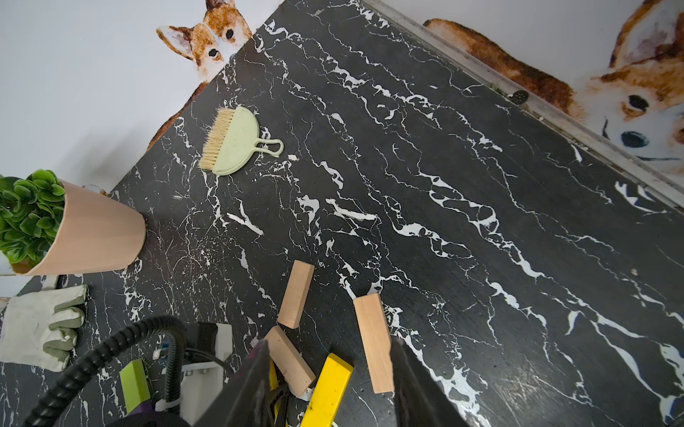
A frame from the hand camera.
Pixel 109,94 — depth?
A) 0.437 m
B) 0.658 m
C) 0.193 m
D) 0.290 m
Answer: A
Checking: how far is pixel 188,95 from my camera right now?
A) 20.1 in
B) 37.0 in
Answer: A
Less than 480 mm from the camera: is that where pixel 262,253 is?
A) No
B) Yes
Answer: B
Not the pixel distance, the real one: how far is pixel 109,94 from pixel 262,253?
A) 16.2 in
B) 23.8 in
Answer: A
